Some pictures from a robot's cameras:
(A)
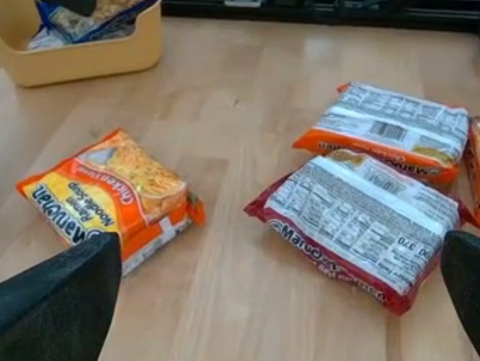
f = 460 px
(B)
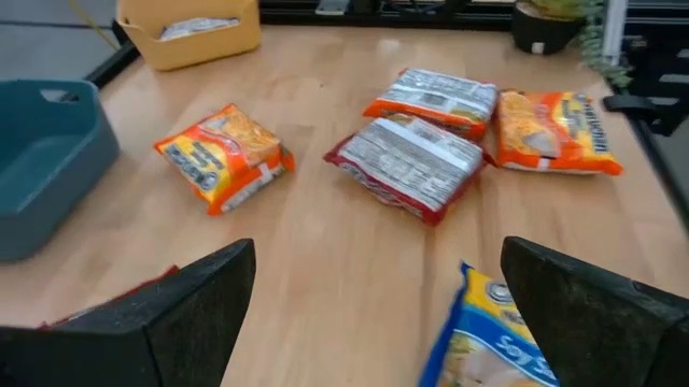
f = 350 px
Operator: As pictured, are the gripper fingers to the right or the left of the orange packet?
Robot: left
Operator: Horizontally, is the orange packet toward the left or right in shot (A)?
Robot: right
